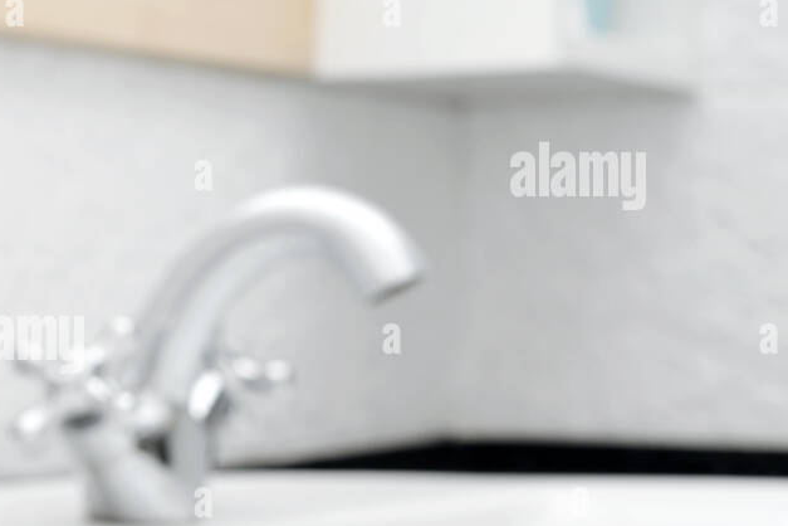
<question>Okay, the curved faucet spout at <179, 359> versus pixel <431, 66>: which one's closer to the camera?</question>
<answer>Going with the curved faucet spout at <179, 359>.</answer>
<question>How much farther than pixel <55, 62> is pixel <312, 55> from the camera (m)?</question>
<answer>Close to 0.24 meters.</answer>
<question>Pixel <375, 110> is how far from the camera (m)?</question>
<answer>It's about 1.85 meters away.</answer>
